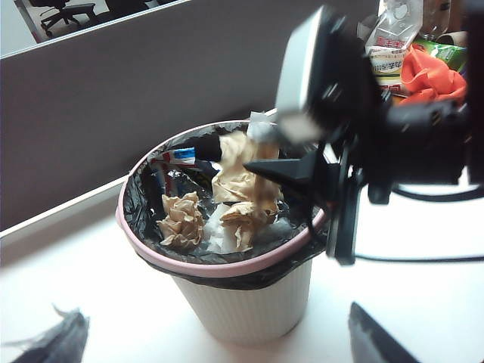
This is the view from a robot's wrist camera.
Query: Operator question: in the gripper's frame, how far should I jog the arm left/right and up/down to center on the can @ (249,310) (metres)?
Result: You'd move 0.009 m right and 0.265 m down.
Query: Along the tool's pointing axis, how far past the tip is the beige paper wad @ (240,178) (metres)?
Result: Something like 0.271 m.
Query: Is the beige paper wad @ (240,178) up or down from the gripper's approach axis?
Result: You'd move down.
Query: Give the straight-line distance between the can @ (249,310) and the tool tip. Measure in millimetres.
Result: Roughly 351 mm.
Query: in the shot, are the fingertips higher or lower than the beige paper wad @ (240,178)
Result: The fingertips are lower in the shot.
